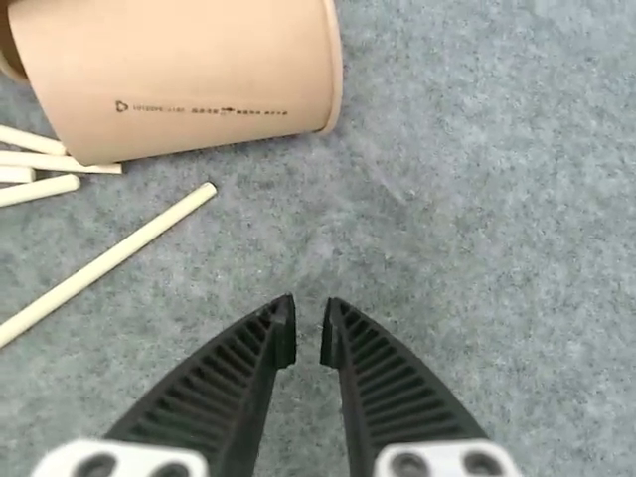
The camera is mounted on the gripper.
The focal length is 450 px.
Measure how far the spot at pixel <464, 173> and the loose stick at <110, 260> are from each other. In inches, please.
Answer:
6.0 inches
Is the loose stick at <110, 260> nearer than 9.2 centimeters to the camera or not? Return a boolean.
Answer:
false
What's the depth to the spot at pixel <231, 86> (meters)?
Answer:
0.137 meters
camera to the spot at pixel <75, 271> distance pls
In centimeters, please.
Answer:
15.3 centimeters
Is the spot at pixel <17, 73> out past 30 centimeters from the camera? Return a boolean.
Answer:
false
